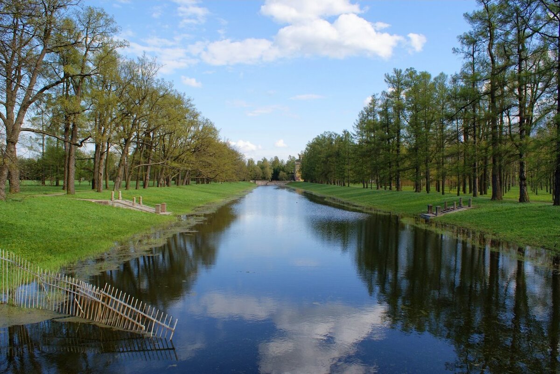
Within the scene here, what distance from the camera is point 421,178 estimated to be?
148ft

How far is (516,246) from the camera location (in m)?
17.6

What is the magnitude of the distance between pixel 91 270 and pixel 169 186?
45.0m

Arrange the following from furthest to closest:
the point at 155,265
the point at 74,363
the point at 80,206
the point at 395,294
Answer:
the point at 80,206
the point at 155,265
the point at 395,294
the point at 74,363

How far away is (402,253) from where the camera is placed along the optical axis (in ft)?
57.1

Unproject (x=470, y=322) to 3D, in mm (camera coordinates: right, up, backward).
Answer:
(4675, -3333, -8930)

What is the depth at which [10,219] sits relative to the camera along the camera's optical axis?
16.9 metres

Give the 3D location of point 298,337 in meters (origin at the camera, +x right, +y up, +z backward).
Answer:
(0.43, -3.38, -8.20)

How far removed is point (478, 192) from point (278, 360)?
4944cm

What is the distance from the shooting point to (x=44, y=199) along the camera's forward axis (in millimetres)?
23188

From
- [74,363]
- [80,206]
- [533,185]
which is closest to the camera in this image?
[74,363]

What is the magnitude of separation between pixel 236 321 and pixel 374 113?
194ft

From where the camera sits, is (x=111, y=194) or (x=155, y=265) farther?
(x=111, y=194)

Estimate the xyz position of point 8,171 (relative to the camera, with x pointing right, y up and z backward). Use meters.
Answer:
(-13.08, 0.73, -17.48)

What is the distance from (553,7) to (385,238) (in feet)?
55.2

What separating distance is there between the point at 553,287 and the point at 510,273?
169 cm

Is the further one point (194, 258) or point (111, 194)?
point (111, 194)

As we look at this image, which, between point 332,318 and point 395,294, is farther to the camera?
point 395,294

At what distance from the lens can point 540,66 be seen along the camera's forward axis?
2570cm

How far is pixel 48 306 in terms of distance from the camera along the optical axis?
9609 mm

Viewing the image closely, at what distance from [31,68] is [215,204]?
33.0 metres

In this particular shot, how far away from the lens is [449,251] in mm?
17266

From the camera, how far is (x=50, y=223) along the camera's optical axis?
59.9ft
